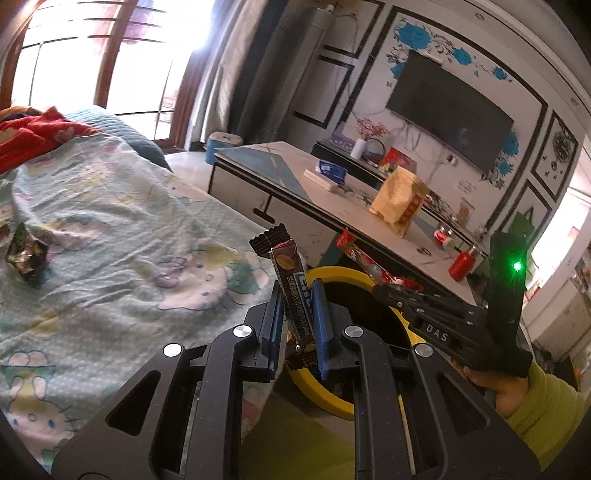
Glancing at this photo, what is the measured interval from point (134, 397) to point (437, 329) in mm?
178

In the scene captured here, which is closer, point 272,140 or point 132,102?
point 132,102

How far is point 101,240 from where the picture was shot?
0.605ft

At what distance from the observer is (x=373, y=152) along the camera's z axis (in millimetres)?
2098

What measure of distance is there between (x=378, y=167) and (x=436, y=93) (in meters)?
1.010

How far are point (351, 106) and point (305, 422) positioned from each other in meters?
2.470

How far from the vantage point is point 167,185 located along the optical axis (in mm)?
316

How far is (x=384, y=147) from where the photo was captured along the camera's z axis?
6.691 ft

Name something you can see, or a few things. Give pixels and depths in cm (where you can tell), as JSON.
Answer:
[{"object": "dark wrapper", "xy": [27, 254]}, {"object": "brown wrapper", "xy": [292, 292], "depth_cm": 10.6}, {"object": "bed", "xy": [129, 229], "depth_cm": 21.8}]

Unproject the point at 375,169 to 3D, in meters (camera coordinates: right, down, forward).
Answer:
(0.751, -0.624, 1.990)

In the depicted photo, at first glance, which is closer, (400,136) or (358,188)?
(358,188)

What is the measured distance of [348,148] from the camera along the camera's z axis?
2.100m

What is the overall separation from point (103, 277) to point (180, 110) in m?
2.028

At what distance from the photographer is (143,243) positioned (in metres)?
0.213

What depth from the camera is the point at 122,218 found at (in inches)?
8.79

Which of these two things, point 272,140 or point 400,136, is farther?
point 272,140

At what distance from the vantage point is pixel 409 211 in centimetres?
83.0

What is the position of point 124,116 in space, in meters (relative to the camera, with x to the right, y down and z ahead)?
(-1.327, -0.918, 1.201)
